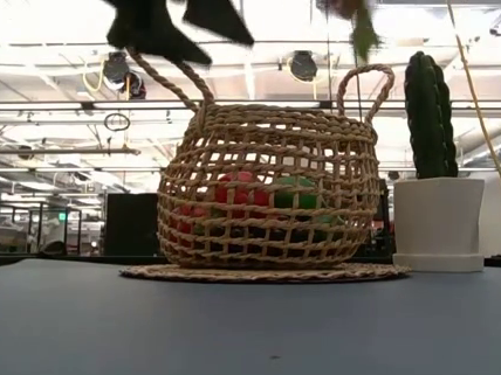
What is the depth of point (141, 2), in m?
0.304
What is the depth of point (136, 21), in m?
0.358
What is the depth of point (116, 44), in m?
0.390
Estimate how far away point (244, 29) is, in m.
0.333
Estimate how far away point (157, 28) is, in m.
0.383
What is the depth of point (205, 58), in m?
0.408
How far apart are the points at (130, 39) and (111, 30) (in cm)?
2.2
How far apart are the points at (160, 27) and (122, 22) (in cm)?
3.6
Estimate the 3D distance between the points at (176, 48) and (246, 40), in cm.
9.3
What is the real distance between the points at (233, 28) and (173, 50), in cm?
9.6
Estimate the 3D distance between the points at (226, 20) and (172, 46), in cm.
9.8
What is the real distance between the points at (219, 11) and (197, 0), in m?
0.029
